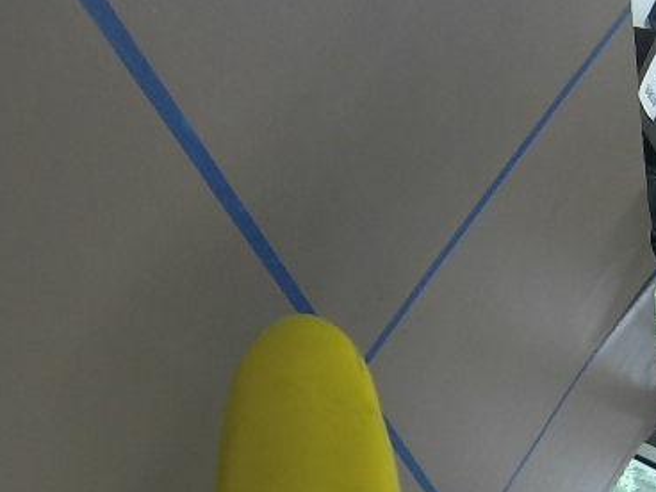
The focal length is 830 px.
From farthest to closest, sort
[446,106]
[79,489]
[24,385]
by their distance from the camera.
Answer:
[446,106]
[79,489]
[24,385]

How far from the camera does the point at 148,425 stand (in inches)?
17.71

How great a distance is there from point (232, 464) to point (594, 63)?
629 mm

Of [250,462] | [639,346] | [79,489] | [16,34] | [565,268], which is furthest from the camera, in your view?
[639,346]

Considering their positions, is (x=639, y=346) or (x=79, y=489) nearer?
(x=79, y=489)

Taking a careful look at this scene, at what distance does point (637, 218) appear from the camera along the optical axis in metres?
0.921

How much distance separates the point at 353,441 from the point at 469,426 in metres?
0.654

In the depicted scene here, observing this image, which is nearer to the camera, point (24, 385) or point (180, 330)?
point (24, 385)

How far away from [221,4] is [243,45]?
0.026 meters

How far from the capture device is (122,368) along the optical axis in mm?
418

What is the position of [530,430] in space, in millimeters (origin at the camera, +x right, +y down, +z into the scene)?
(214, 197, 911)

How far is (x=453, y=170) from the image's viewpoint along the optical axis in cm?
59.8

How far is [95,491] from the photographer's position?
0.435m

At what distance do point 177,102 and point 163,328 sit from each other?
0.122 metres

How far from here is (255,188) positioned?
17.62 inches

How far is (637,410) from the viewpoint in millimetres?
1208

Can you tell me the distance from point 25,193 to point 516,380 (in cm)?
59.9

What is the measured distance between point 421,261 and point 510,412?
12.16 inches

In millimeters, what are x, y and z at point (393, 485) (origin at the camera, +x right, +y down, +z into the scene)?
(12, 46, 160)

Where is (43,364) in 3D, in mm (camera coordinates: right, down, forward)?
(-133, 56, 378)

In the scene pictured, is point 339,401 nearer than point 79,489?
Yes

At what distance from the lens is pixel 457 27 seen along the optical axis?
1.765 ft

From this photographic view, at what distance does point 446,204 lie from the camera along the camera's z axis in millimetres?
608
